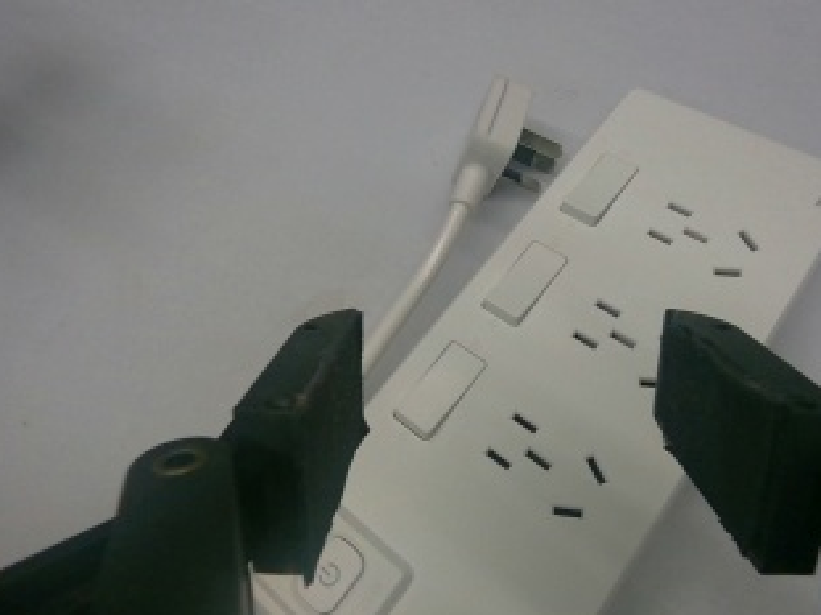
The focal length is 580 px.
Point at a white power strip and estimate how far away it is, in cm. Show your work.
Position in the image: (516, 473)
Endpoints: (441, 320), (680, 471)
Span in pixels = √((680 − 441)² + (471 − 320)²) = 283 px
Real span ≈ 8.2 cm
Depth = focal length × real span ÷ span in pixels = 580 × 8.2 ÷ 283 = 16.8 cm
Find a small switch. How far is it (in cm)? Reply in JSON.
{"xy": [590, 201], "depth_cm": 19.3}
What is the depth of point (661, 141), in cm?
20.3
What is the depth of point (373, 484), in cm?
16.2
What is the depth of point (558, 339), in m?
0.175
